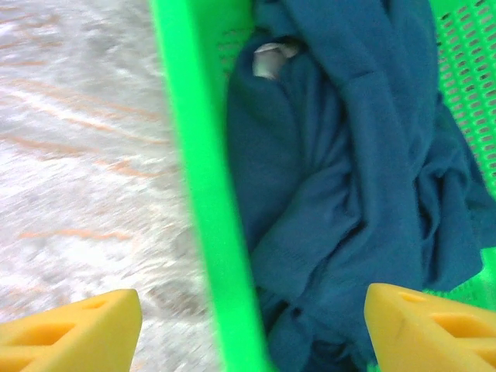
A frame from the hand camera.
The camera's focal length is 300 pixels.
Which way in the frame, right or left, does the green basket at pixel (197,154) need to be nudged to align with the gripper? right
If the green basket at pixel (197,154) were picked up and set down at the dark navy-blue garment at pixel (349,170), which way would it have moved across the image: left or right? right
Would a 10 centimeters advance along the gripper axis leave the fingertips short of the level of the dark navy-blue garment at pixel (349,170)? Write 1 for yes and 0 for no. 0
